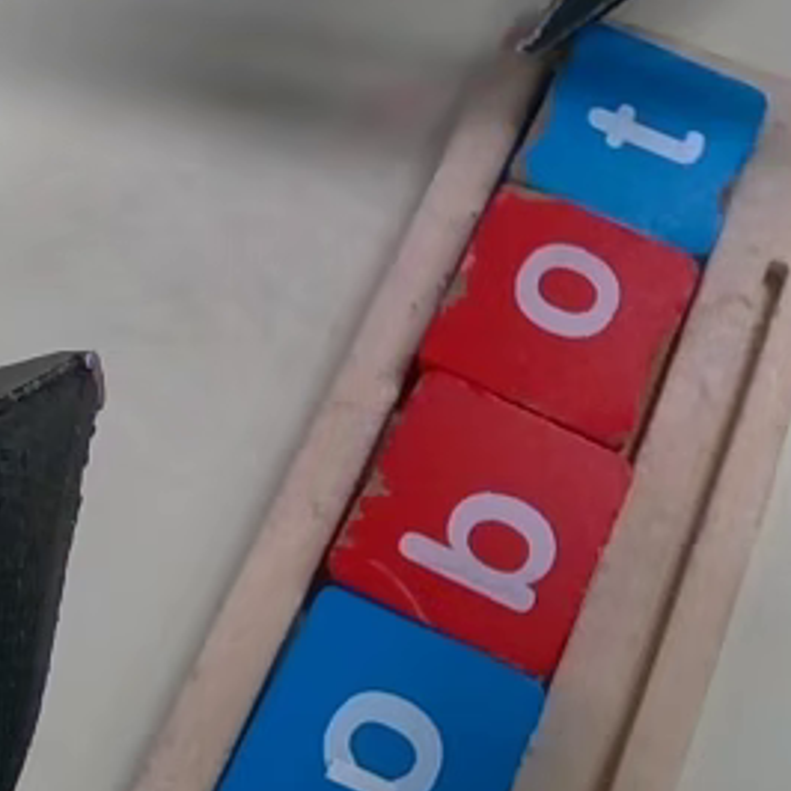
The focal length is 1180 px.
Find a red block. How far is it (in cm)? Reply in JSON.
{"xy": [486, 512], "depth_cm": 15.6}
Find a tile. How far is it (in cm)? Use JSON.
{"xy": [385, 738], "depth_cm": 14.4}
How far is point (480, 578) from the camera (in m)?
0.153
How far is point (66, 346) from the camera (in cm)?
17.0
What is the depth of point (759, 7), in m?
0.197
